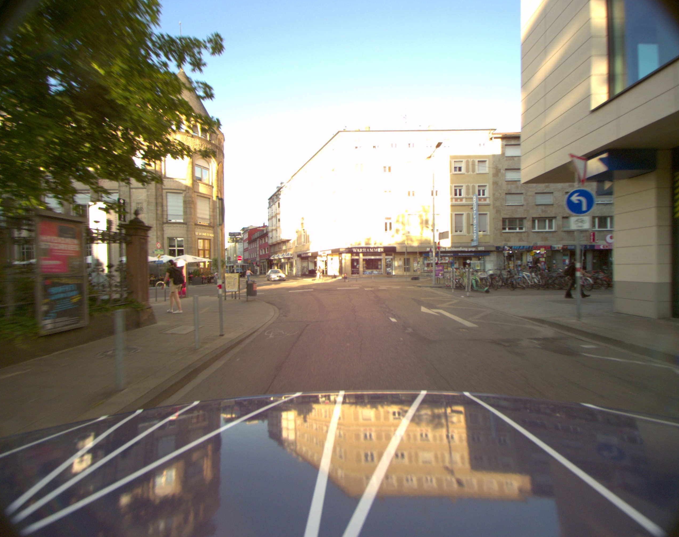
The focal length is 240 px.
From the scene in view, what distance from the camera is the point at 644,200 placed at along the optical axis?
5.49m

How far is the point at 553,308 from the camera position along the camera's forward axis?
7.66 meters

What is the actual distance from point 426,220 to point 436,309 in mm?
22510

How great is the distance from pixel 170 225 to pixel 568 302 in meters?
35.9

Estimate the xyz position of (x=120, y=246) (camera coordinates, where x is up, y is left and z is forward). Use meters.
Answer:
(0.49, 4.91, 5.50)

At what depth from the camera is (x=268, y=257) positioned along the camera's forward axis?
58085mm

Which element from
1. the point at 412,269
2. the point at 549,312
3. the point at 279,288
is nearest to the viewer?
the point at 549,312

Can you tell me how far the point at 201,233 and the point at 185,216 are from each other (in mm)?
2571

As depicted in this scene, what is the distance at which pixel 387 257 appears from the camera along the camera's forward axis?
2877cm

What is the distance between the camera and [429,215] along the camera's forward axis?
2871 cm

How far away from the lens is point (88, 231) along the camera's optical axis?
4.81 m

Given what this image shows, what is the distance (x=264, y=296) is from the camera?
14.1 m

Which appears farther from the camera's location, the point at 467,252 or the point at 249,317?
the point at 467,252

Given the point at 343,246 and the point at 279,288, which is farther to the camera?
the point at 343,246

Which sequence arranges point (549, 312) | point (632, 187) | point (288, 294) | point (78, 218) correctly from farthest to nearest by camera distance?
point (288, 294) → point (549, 312) → point (632, 187) → point (78, 218)

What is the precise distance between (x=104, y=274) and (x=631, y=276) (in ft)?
41.1

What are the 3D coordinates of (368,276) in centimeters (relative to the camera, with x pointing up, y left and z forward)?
(-99, -356, 2883)

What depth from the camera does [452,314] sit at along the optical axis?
7.74 m

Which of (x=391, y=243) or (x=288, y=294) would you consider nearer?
(x=288, y=294)

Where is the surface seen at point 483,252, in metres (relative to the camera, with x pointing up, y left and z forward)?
(1.93, -17.05, 28.41)

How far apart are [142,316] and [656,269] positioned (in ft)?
38.5

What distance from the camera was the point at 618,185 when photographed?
234 inches

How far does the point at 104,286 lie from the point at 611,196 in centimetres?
1300
